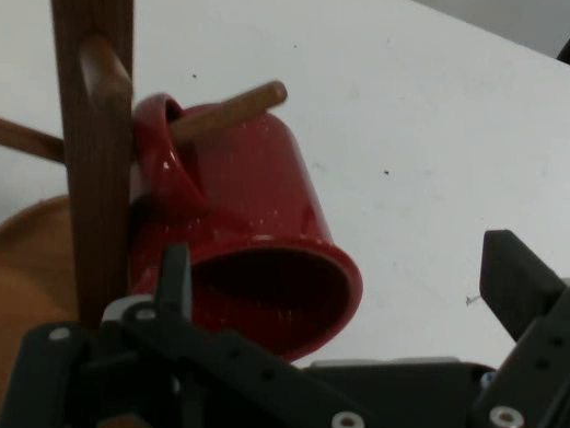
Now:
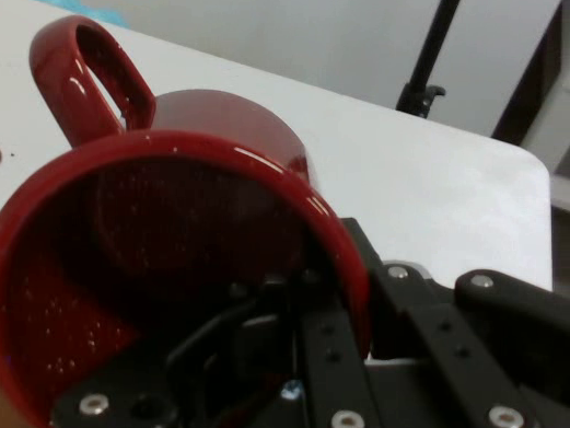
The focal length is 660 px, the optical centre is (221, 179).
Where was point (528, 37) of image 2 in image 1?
out of view
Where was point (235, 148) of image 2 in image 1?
moved
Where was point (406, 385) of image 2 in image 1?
on the gripper
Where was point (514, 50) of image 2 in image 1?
out of view
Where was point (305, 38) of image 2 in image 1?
out of view
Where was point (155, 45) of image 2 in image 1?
out of view
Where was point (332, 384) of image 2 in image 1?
on the gripper
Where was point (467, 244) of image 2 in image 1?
out of view
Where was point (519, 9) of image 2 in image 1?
out of view
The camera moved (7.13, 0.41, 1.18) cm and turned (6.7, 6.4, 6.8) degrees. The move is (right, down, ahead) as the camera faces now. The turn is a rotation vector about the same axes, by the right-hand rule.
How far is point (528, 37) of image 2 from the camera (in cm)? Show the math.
Match in image 1: out of view, so can't triangulate
Depth ≈ 105.4 cm
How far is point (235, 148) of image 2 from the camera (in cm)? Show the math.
Match in image 1: it moved, so can't triangulate
Depth ≈ 14.3 cm
